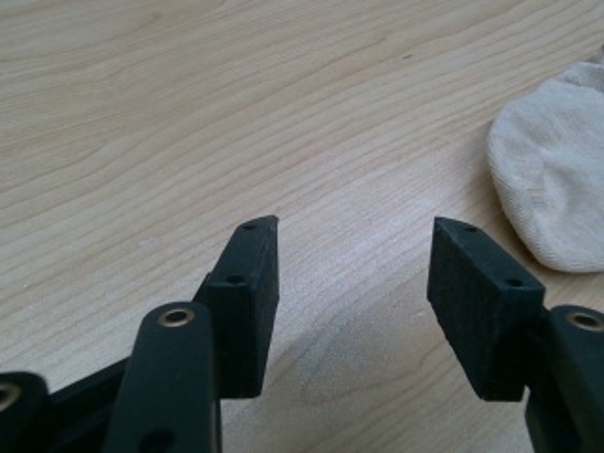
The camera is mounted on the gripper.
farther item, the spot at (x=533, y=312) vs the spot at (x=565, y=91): spot at (x=565, y=91)
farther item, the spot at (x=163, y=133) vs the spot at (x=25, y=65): spot at (x=25, y=65)
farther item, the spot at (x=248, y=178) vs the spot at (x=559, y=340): spot at (x=248, y=178)
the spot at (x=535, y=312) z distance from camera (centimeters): 6.9
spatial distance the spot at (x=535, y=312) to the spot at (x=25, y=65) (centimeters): 24.4
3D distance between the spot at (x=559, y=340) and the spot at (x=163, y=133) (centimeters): 16.2
